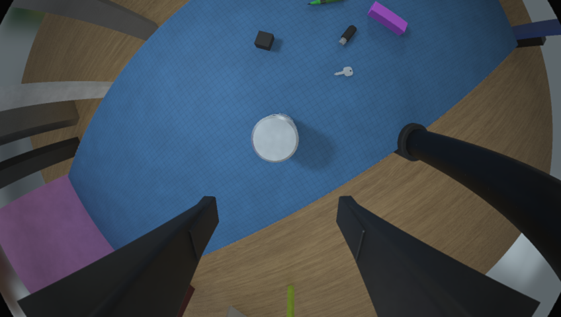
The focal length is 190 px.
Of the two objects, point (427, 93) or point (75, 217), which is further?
point (75, 217)

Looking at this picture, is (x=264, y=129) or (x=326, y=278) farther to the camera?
(x=326, y=278)

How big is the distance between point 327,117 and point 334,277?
1.759 m

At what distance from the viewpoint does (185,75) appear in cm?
37.3

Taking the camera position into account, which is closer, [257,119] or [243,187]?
[257,119]

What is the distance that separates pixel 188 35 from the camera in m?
0.347

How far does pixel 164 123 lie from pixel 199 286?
6.984 feet

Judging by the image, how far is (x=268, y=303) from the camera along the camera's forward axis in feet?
5.689

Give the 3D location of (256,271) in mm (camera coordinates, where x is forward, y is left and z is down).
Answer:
(1583, 225, 1052)

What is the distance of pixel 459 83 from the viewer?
0.334m

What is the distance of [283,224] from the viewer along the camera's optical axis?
1422 millimetres

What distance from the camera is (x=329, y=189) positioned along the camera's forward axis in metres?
0.427

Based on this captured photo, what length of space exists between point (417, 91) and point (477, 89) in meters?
1.702

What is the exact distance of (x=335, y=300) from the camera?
1.685 metres

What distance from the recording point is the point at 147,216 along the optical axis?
1.586 ft

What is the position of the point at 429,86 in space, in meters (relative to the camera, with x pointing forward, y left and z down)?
(0.348, -0.362, -0.174)

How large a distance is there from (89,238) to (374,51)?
3.812 feet
